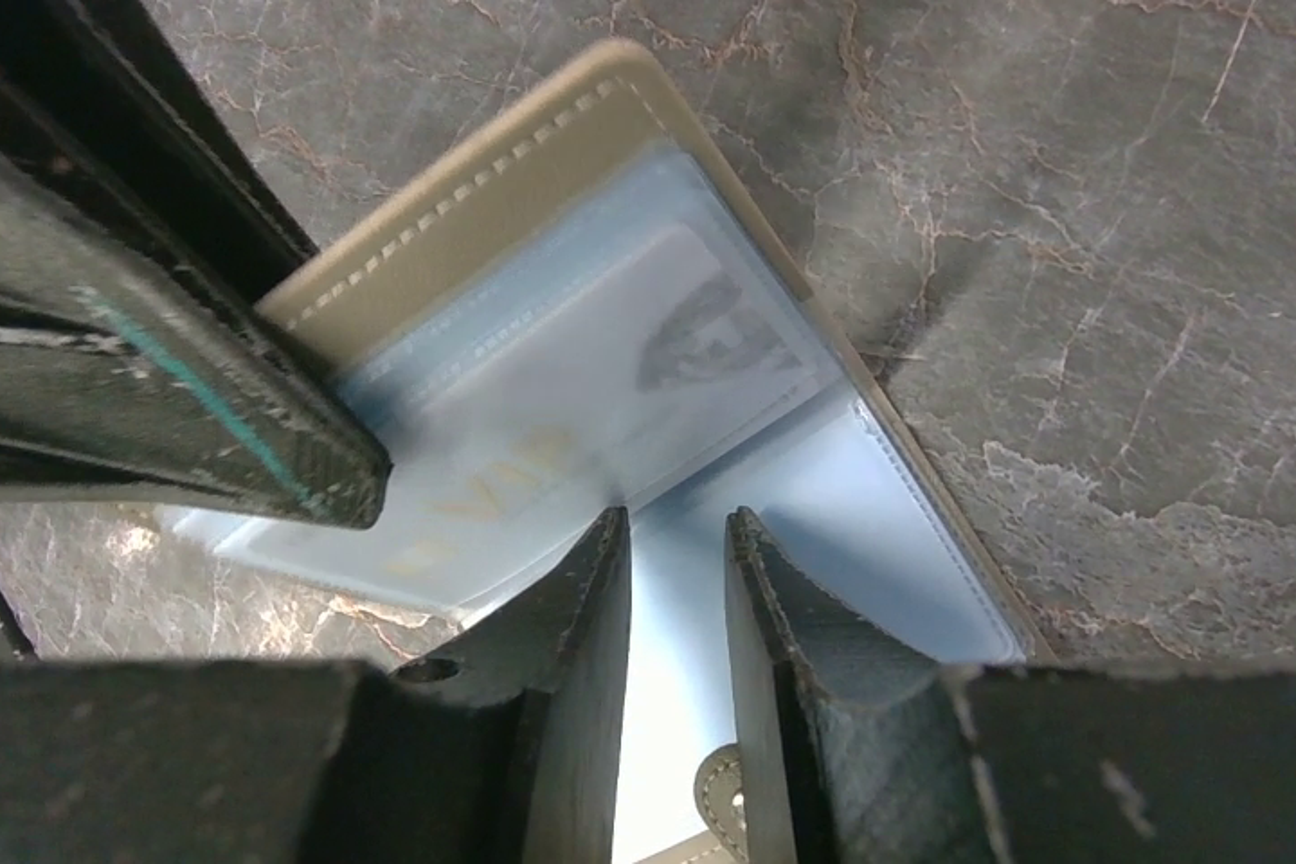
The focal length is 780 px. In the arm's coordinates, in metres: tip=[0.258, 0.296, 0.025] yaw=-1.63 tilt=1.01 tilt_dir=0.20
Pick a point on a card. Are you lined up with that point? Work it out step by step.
Card: pixel (594, 386)
Going straight down, the gripper lands at: (703, 519)
Gap right in the picture ≈ -0.001 m
Gap up in the picture ≈ 0.023 m
Picture right, in the arm's axes = (cos(yaw), sin(yaw)) = (cos(-1.63), sin(-1.63)) = (-0.059, -0.998)
Picture up, in the arm's axes = (-sin(yaw), cos(yaw)) = (0.998, -0.059)
Move = gap right · picture right + gap up · picture up = -0.001 · (-0.059, -0.998) + 0.023 · (0.998, -0.059) = (0.023, 0.000) m
Goal = tip + move = (0.258, 0.296) + (0.023, 0.000) = (0.281, 0.296) m
Distance to move = √(0.023² + 0.000²) = 0.023 m
Lined up (within 0.02 m)? 0.023 ≥ 0.02, so no
